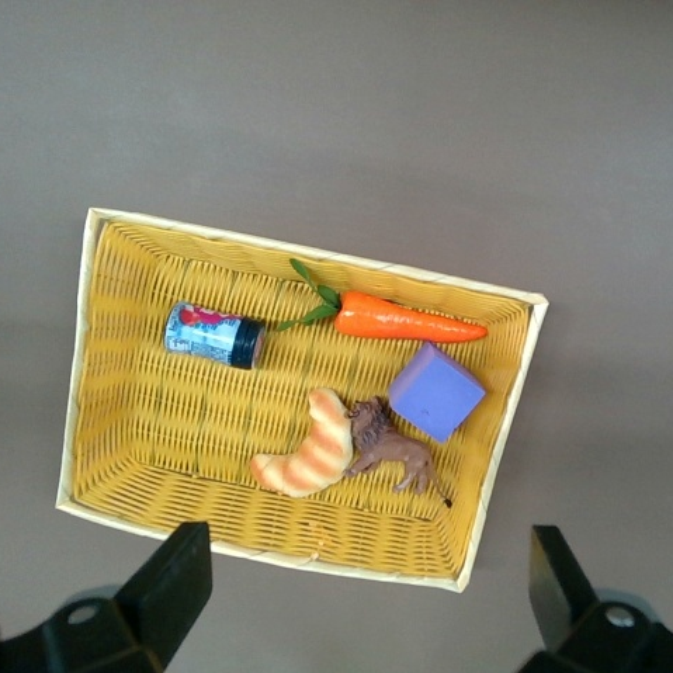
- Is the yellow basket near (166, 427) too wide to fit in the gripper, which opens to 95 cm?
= Nope.
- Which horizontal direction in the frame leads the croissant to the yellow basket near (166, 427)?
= left
